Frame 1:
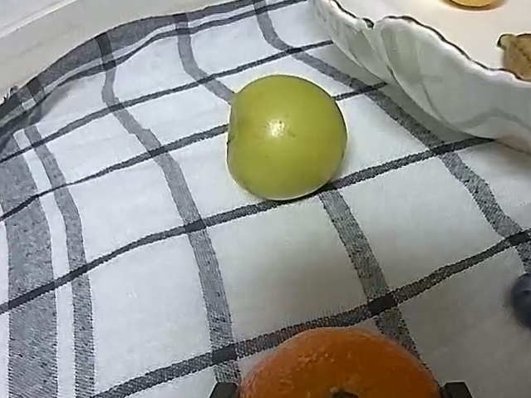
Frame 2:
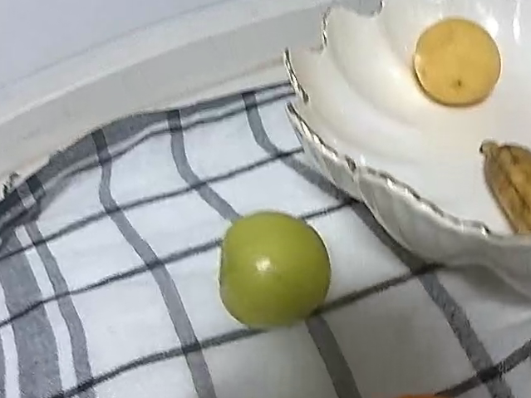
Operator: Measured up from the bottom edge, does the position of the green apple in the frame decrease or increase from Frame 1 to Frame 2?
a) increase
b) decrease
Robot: b) decrease
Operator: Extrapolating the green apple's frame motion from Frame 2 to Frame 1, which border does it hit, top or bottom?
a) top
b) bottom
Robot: a) top
